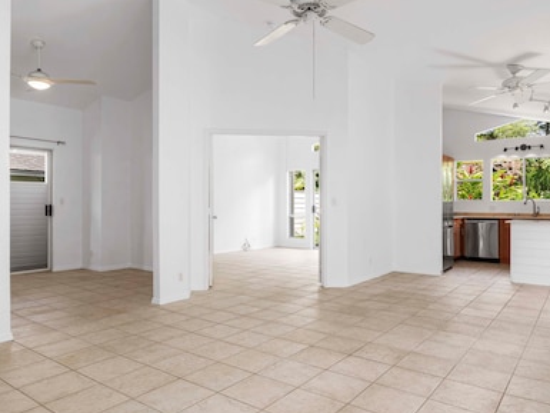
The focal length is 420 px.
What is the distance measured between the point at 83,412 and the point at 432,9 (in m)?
4.60

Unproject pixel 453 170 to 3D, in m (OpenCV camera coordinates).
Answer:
(4.01, -0.80, 9.29)

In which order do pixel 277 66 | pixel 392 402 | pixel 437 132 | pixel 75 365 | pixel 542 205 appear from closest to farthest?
pixel 392 402
pixel 75 365
pixel 277 66
pixel 437 132
pixel 542 205

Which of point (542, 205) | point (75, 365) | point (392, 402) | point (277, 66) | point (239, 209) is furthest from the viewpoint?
point (239, 209)

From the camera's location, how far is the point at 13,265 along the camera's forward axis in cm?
719

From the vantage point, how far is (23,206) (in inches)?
285

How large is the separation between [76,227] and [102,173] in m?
1.16

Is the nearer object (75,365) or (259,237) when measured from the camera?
(75,365)

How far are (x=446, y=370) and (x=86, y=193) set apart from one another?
6907 millimetres

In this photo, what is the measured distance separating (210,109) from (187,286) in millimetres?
2339

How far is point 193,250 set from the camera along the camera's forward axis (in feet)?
18.1

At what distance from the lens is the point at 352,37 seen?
150 inches

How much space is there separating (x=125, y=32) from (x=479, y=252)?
25.0ft

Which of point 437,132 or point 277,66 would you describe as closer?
point 277,66

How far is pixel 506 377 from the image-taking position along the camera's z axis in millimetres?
2779

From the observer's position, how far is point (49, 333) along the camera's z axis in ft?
12.5

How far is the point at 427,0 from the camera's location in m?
4.14

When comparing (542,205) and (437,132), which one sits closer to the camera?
(437,132)

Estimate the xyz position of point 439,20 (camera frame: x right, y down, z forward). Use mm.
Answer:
(1800, -2027, 4557)

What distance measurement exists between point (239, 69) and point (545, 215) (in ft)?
22.9

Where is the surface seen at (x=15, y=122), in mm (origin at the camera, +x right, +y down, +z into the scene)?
(-4240, -1373, 6974)

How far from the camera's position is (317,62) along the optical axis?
19.3ft

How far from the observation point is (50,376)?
9.37 ft
